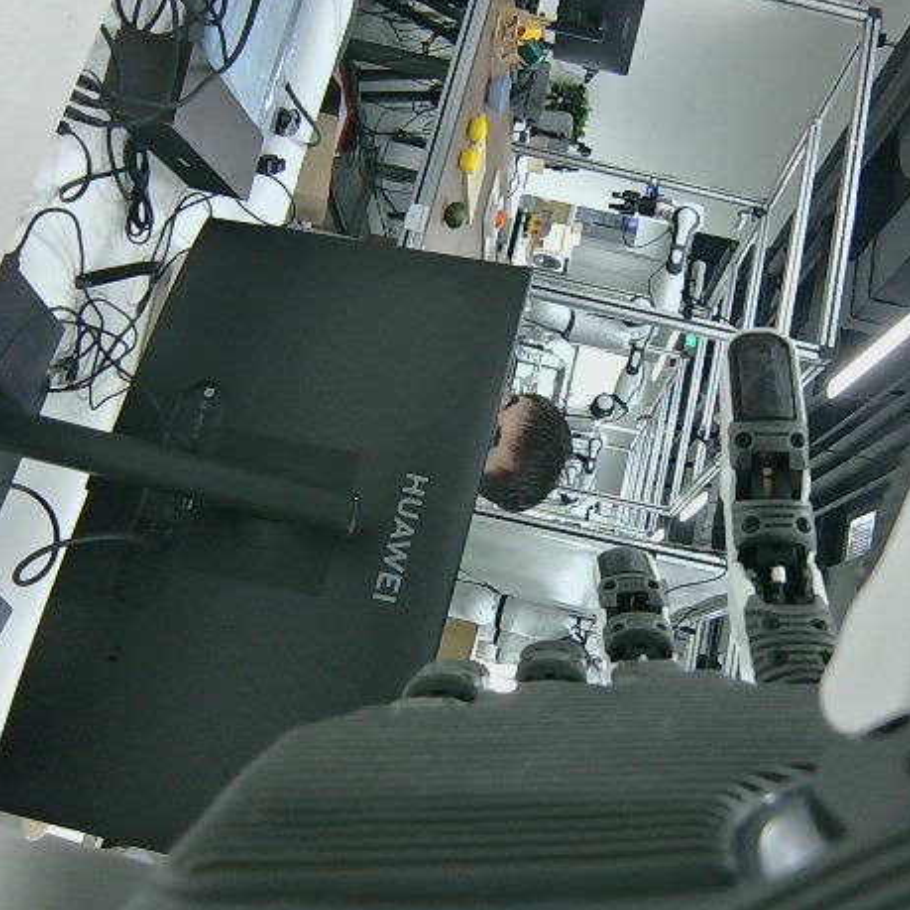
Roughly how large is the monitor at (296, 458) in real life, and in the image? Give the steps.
Real span ≈ 52.0 cm
Opposite edges: (168, 846), (368, 244)
Apparent span = √((368 - 168)² + (846 - 244)²) = 634 px
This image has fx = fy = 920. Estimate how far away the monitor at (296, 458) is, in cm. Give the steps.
Distance = focal length · real span / apparent span = 920 · 52.0 / 634 = 75.5 cm
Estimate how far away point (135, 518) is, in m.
0.75
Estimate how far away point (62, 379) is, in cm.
86.4
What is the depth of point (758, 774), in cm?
9.5
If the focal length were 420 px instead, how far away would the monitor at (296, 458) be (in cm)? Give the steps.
Distance = focal length · real span / apparent span = 420 · 52.0 / 634 = 34.4 cm
